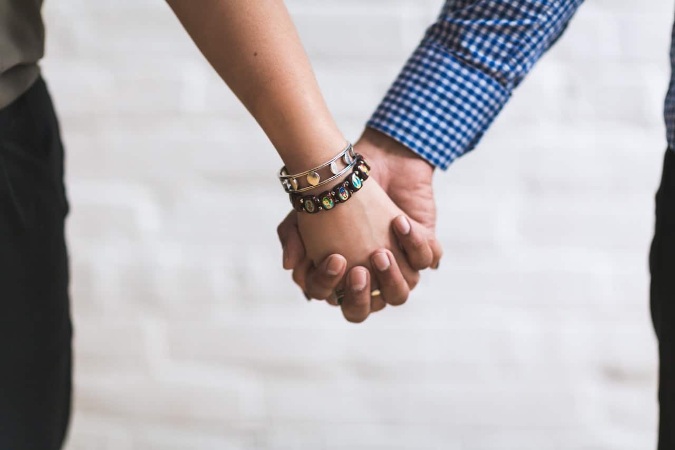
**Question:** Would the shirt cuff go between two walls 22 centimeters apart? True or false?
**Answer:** True

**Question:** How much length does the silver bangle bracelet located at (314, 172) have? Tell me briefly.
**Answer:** Around 6.0 centimeters, longest side.

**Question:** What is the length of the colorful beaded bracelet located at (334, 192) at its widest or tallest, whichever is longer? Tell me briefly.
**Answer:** Approximately 6.4 centimeters.

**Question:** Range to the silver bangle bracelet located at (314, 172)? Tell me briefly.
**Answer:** I'd say 74.2 centimeters.

